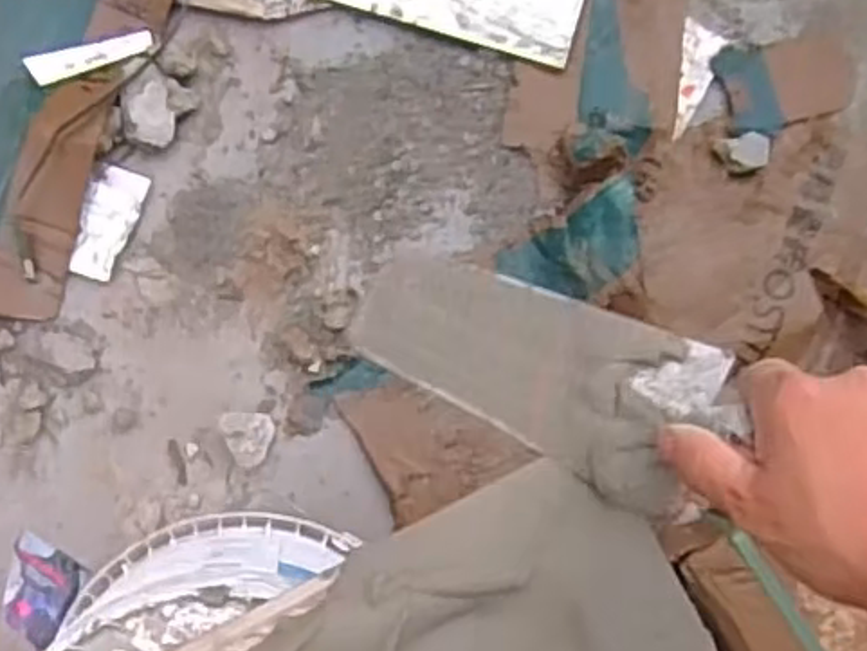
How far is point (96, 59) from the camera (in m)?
0.97
